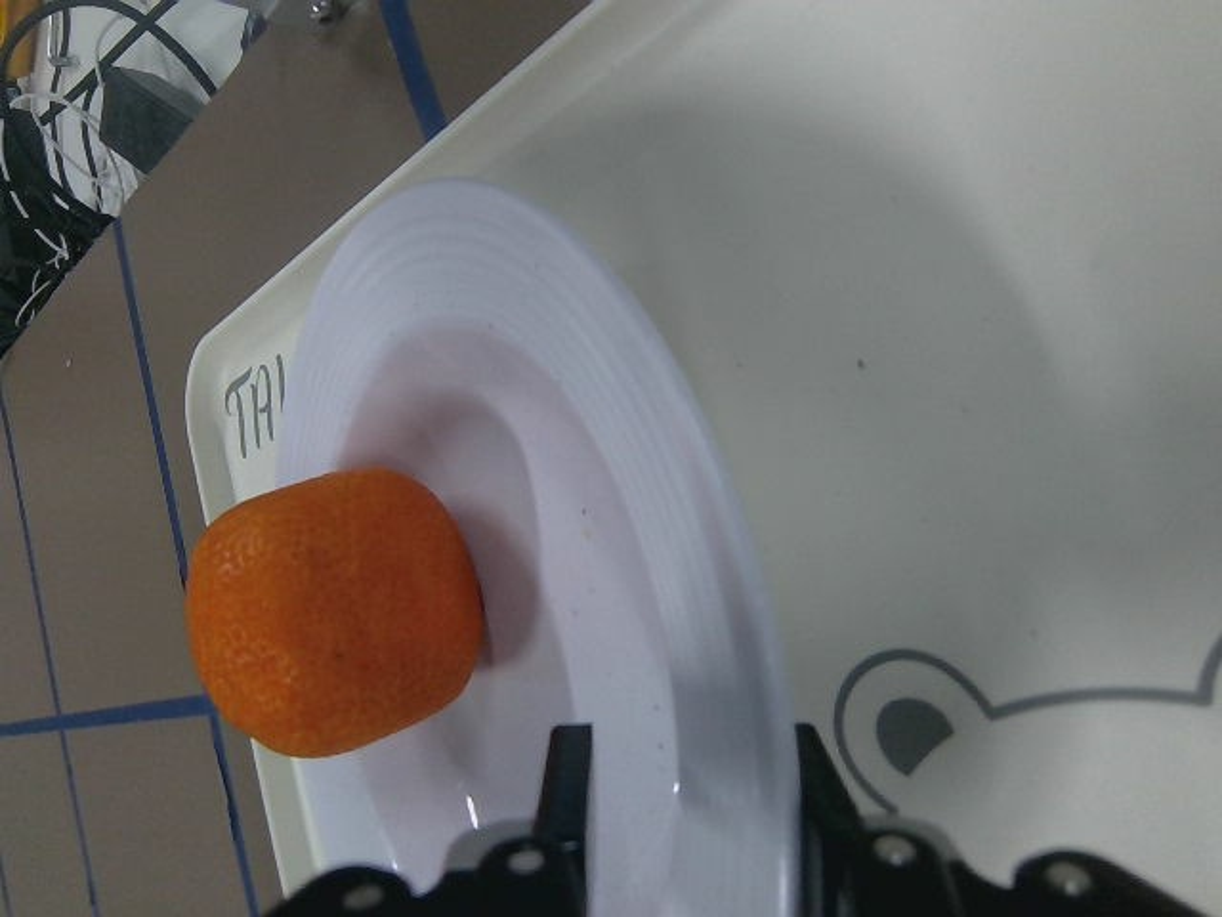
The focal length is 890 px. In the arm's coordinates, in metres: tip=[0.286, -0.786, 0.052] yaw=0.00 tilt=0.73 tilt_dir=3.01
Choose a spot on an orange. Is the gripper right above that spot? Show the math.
Orange: at (337, 619)
Where the gripper would land: (806, 715)
Gap right in the picture ≈ -0.098 m
Gap up in the picture ≈ 0.018 m
Picture right, in the arm's axes = (cos(yaw), sin(yaw)) = (cos(0.00), sin(0.00)) = (1.000, 0.000)
Picture up, in the arm's axes = (-sin(yaw), cos(yaw)) = (0.000, 1.000)
Move = gap right × picture right + gap up × picture up = -0.098 × (1.000, 0.000) + 0.018 × (0.000, 1.000) = (-0.098, 0.018) m
Target = tip + move = (0.286, -0.786) + (-0.098, 0.018) = (0.188, -0.768) m
Distance to move = √((-0.098)² + 0.018²) = 0.100 m
Lined up (within 0.02 m)? 0.100 ≥ 0.02, so no
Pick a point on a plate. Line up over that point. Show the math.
Plate: at (478, 358)
Where the gripper would land: (806, 715)
Gap right in the picture ≈ -0.066 m
Gap up in the picture ≈ 0.081 m
Picture right, in the arm's axes = (cos(yaw), sin(yaw)) = (cos(0.00), sin(0.00)) = (1.000, 0.000)
Picture up, in the arm's axes = (-sin(yaw), cos(yaw)) = (0.000, 1.000)
Move = gap right × picture right + gap up × picture up = -0.066 × (1.000, 0.000) + 0.081 × (0.000, 1.000) = (-0.066, 0.081) m
Target = tip + move = (0.286, -0.786) + (-0.066, 0.081) = (0.220, -0.705) m
Distance to move = √((-0.066)² + 0.081²) = 0.104 m
Lined up before moving (within 0.02 m)? 0.104 ≥ 0.02, so no
